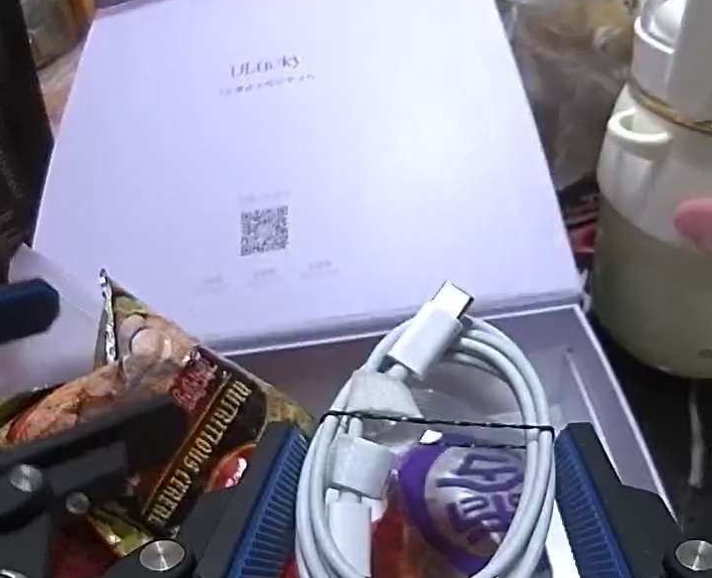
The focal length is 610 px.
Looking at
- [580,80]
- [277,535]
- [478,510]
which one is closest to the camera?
[277,535]

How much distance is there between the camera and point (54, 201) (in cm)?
25.4

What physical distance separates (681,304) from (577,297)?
0.041m

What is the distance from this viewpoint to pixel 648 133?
0.185 meters

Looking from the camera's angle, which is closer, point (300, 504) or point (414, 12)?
point (300, 504)

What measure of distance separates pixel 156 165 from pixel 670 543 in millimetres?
239

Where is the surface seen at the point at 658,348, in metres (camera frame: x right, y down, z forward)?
(0.120, 0.024, 0.223)

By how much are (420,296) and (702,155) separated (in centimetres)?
10.7

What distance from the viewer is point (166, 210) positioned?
0.794 ft

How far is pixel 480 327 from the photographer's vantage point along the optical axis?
5.55 inches

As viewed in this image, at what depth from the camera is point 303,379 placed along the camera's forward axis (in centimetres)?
22.2

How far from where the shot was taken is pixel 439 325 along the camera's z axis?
136 mm

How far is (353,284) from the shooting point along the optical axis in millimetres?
217

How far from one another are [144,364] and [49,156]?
0.212 meters

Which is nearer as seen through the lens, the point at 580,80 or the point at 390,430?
the point at 390,430

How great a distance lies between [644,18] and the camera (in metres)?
0.183

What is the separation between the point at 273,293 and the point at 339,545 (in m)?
0.124

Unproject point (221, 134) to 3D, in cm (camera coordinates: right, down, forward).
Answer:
(-5.9, -6.6, 25.4)

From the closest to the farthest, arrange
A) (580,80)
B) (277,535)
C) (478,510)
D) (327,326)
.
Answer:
(277,535) → (478,510) → (327,326) → (580,80)

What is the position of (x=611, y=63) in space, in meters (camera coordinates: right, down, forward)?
(0.134, -0.121, 0.290)

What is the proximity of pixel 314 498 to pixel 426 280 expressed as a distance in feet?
0.378

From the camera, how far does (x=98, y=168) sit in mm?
258

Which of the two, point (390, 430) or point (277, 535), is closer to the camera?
point (277, 535)
